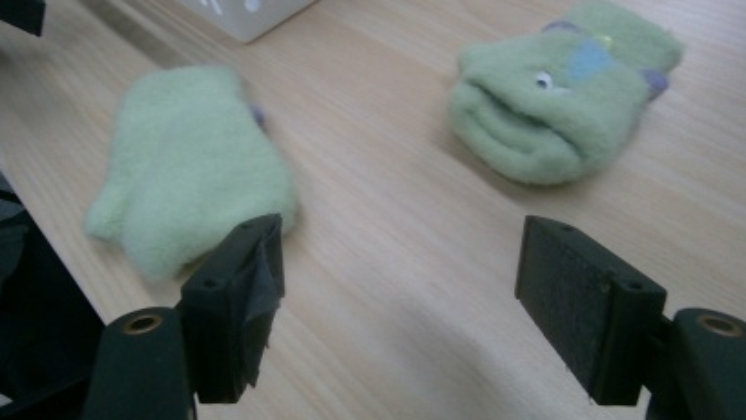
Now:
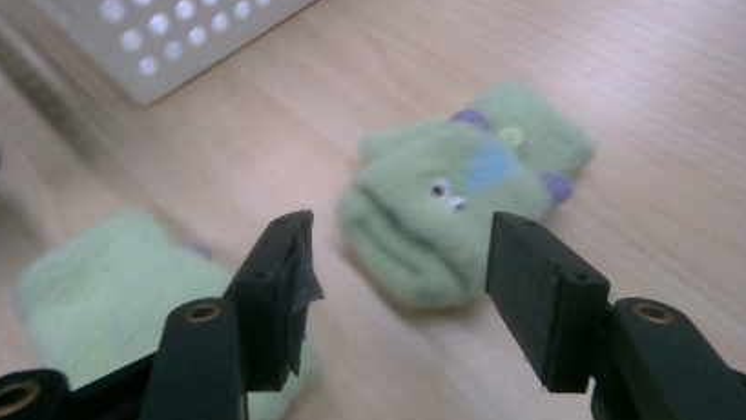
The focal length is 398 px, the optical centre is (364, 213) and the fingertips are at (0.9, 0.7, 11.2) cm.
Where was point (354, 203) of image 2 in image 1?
[465, 95]
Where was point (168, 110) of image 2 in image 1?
[265, 47]
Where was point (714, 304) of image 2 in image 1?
out of view
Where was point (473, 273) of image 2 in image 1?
[592, 139]
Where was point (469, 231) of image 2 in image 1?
[584, 105]
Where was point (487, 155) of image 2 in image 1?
[586, 51]
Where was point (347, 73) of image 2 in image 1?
[428, 11]
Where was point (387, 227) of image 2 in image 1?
[497, 115]
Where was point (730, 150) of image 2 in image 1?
out of view
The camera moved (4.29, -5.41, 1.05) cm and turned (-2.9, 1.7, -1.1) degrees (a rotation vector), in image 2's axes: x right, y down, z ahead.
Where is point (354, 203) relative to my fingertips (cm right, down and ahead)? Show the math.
Match in image 1: (465, 95)
Lens distortion: small
Without the rotation = (465, 95) rotated by (2.9, -1.7, 1.1) degrees = (457, 76)
Shift in y = 76 - 203 = -127 px
Pixels from centre = 76 - 213 = -137 px
Depth = (focal length × move down - pixels from centre × move ahead) / shift = (398 × (-5.41) - (-137) × 1.05) / (-127) = (-2153.18 - (-143.85)) / (-127) = -2009.33 / (-127) = 15.8 cm
Right of the camera = (x - centre x) × depth / focal length = (354 - 364) × 15.8 / 398 = -0.4 cm
Down from the camera = (y - centre y) × depth / focal length = (203 - 213) × 15.8 / 398 = -0.4 cm
From the fingertips = (right, down, depth) - fingertips = (-0.4, -0.4, 15.8) - (0.9, 0.7, 11.2) = (-1.3, -1.1, 4.6) cm
Between the fingers? no
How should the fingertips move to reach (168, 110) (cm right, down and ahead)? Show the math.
Match in image 1: (265, 47)
Lens distortion: small
Without the rotation = (265, 47) rotated by (2.9, -1.7, 1.1) degrees = (253, 19)
Shift in y = 19 - 110 = -91 px
Pixels from centre = 19 - 213 = -194 px
Depth = (focal length × move down - pixels from centre × move ahead) / shift = (398 × (-5.41) - (-194) × 1.05) / (-91) = (-2153.18 - (-203.7)) / (-91) = -1949.48 / (-91) = 21.4 cm
Right of the camera = (x - centre x) × depth / focal length = (168 - 364) × 21.4 / 398 = -10.5 cm
Down from the camera = (y - centre y) × depth / focal length = (110 - 213) × 21.4 / 398 = -5.5 cm
From the fingertips = (right, down, depth) - fingertips = (-10.5, -5.5, 21.4) - (0.9, 0.7, 11.2) = (-11.4, -6.2, 10.2) cm
Between the fingers? no
